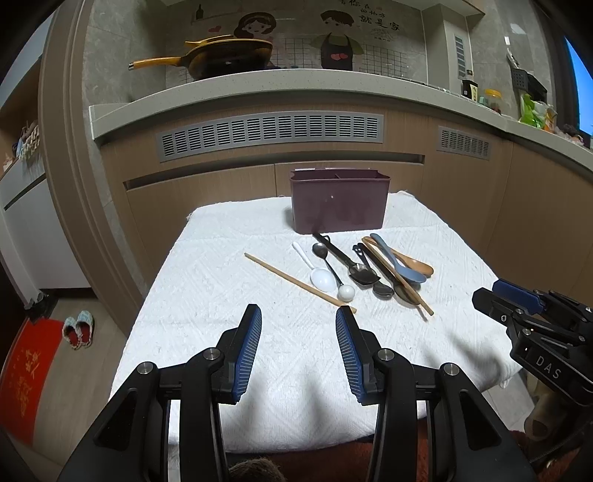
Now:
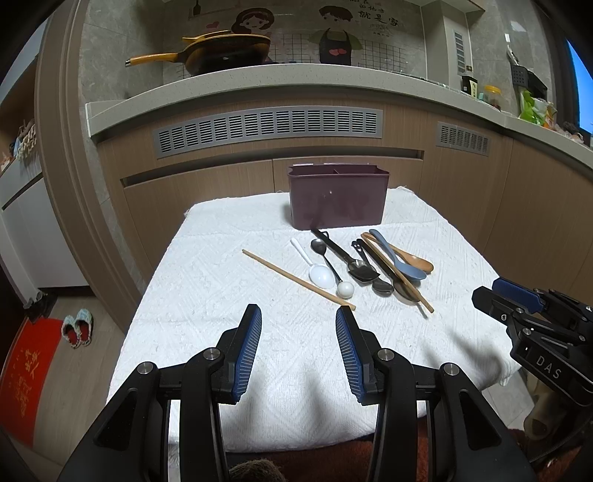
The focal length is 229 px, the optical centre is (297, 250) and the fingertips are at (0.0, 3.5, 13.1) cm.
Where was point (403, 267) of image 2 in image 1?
[403, 271]
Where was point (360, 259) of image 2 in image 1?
[361, 263]
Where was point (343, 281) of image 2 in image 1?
[344, 284]
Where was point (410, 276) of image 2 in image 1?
[410, 279]
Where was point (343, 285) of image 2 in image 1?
[344, 288]
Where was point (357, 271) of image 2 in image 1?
[357, 275]
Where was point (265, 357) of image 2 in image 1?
[266, 359]
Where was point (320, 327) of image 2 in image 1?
[321, 330]
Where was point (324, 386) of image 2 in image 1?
[325, 388]
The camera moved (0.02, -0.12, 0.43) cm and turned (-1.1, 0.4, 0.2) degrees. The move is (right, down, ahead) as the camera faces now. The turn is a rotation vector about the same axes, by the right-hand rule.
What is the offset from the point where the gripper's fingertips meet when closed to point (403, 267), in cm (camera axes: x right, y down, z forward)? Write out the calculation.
In image 1: (403, 271)
Lens distortion: small
Corrected for the turn = (403, 271) rotated by (1.1, -0.4, -0.2) degrees = (401, 266)
Disparity in x = 401 − 403 = -2 px, too small to triangulate
Depth by eye ≈ 31.7 cm
Right of the camera ≈ 15.9 cm
Down from the camera ≈ 2.5 cm
Offset = (right, down, depth) − fingertips = (15.9, 2.5, 31.7) − (0.0, 3.5, 13.1) = (15.9, -1.0, 18.6) cm
Between the fingers? no
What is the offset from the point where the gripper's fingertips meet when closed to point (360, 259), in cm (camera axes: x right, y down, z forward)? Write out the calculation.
In image 1: (361, 263)
Lens distortion: small
Corrected for the turn = (361, 263) rotated by (1.1, -0.4, -0.2) degrees = (359, 258)
Disparity in x = 359 − 360 = -1 px, too small to triangulate
Depth by eye ≈ 35.0 cm
Right of the camera ≈ 10.0 cm
Down from the camera ≈ 1.4 cm
Offset = (right, down, depth) − fingertips = (10.0, 1.4, 35.0) − (0.0, 3.5, 13.1) = (10.0, -2.1, 21.9) cm
Between the fingers? no
